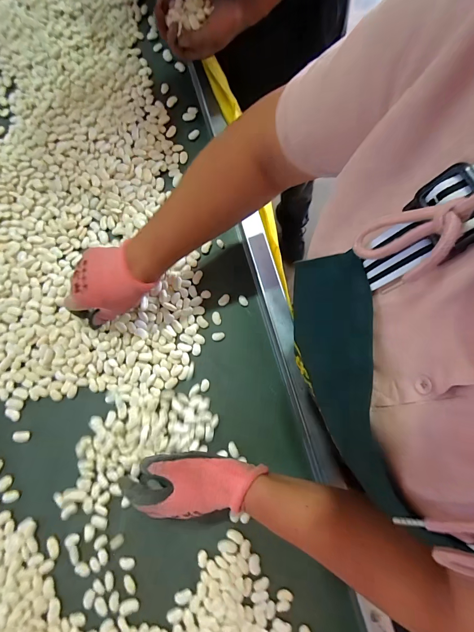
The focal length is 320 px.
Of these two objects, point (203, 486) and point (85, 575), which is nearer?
point (203, 486)

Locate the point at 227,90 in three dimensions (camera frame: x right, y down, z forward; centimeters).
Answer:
(-1.6, -39.1, 54.9)

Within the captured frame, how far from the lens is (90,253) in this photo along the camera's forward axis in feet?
1.33

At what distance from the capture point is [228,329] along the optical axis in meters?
0.48

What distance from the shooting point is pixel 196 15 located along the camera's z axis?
456 mm

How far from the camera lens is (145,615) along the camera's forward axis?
1.345 ft

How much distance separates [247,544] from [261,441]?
13.3 cm

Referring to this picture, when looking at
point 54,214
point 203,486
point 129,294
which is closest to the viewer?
point 203,486

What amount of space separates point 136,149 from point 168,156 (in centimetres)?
5.6

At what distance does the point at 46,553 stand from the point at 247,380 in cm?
35.1

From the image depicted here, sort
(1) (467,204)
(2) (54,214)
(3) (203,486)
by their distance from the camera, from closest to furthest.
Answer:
1. (1) (467,204)
2. (3) (203,486)
3. (2) (54,214)

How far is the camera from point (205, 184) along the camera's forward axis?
33.9 centimetres

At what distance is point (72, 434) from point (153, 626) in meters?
0.27

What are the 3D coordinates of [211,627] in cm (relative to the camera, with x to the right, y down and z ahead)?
(-3.3, 39.4, 40.0)

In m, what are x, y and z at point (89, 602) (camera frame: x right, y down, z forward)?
(-0.192, 0.371, 0.410)

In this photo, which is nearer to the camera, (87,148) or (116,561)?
(116,561)

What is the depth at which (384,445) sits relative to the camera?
21.3cm

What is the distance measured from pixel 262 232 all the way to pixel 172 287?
0.554ft

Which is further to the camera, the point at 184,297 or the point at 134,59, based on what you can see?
the point at 134,59

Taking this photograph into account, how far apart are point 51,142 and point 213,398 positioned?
1.629ft

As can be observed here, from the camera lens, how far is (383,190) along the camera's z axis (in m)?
0.20

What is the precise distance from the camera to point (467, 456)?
171 millimetres

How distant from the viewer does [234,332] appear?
0.48m
